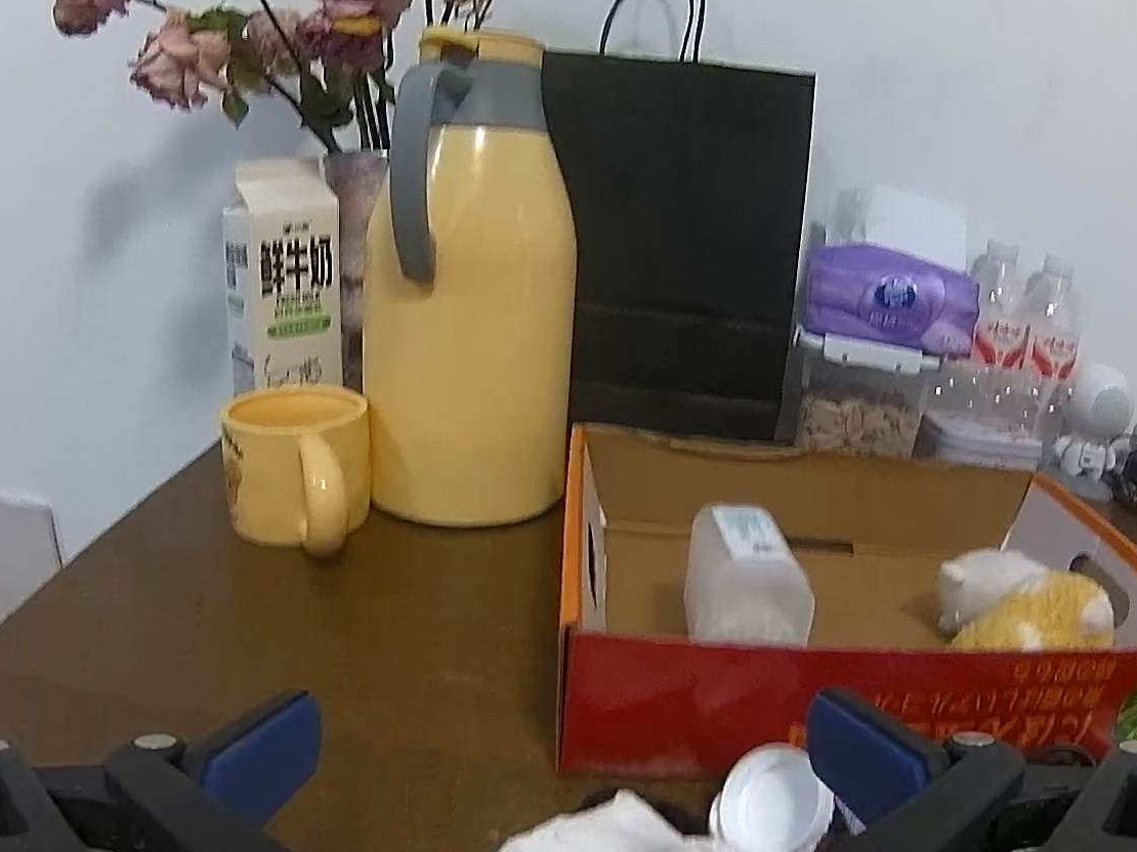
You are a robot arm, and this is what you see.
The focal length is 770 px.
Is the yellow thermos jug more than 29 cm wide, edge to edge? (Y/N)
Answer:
N
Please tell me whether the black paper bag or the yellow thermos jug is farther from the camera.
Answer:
black paper bag
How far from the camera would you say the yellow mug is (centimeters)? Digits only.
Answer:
42.1
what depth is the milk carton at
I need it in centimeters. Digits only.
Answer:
49.8
